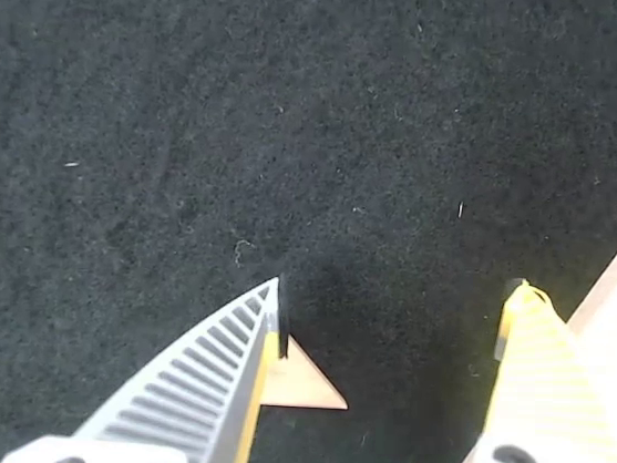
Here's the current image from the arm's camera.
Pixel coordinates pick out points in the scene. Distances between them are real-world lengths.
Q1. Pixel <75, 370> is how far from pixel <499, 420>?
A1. 115 mm

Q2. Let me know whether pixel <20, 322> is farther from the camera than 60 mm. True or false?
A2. true

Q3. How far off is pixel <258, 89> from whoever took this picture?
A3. 144 mm

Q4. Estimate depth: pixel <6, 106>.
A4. 137 mm

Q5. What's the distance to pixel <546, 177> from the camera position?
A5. 155 mm

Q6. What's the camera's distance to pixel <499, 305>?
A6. 156 mm

